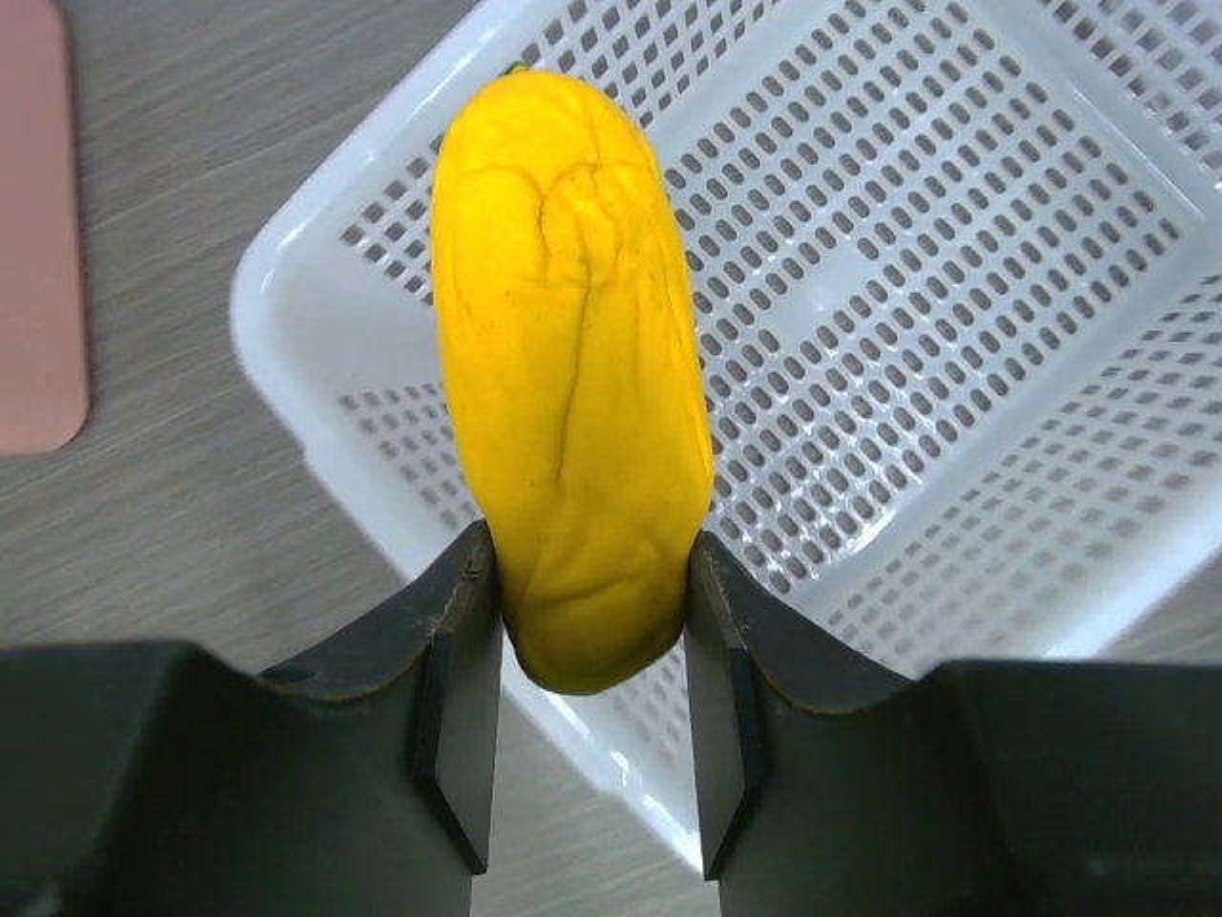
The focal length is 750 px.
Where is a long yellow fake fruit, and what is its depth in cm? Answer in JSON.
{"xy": [575, 365], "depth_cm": 12.1}
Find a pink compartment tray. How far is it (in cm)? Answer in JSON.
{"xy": [35, 230], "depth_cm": 34.5}
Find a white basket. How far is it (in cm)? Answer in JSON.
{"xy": [955, 287], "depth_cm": 31.7}
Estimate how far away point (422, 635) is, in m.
0.09
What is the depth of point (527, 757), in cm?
33.5
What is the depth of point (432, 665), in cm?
8.3
